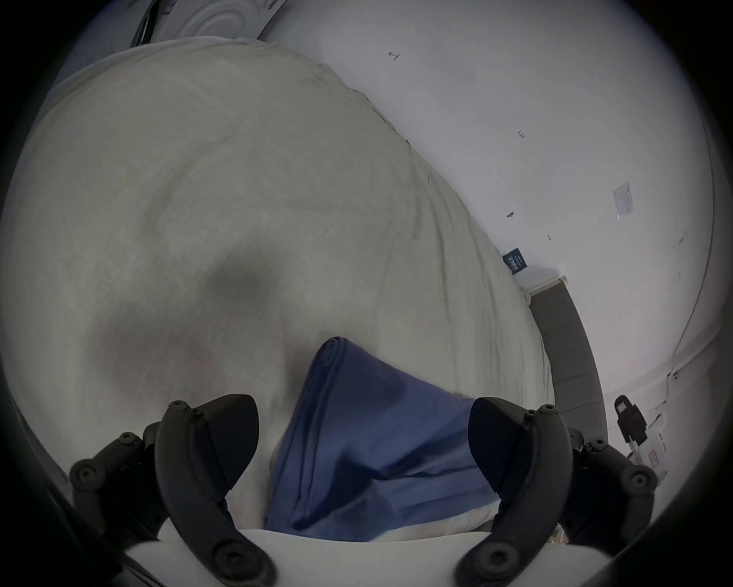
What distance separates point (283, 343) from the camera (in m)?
0.125

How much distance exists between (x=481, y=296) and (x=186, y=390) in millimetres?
497

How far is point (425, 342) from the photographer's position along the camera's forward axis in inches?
8.92

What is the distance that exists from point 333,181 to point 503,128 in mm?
1014

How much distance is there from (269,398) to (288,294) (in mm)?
69

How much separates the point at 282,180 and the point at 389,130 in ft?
2.115

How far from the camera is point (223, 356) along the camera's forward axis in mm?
98

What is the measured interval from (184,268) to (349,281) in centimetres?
12.8

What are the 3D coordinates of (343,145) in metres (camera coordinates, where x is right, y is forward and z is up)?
(-0.037, 0.294, 0.239)

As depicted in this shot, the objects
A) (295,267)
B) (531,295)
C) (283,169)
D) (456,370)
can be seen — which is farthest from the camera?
(531,295)

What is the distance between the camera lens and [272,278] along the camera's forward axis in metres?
0.137

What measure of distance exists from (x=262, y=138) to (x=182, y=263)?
17.3 cm

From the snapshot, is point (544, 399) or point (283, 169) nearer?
point (283, 169)

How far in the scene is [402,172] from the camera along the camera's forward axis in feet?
1.387

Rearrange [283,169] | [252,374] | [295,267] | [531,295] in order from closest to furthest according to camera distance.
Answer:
[252,374]
[295,267]
[283,169]
[531,295]

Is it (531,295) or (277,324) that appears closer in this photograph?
(277,324)

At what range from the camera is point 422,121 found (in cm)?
76.2

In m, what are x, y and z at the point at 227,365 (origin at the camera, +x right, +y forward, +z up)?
(-0.075, 0.097, -0.038)

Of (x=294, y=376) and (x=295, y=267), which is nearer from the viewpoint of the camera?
(x=294, y=376)

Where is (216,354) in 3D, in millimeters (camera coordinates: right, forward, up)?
(-81, 96, -32)

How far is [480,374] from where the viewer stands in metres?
0.303

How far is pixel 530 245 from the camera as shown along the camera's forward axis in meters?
1.051

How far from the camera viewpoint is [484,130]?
2.333ft
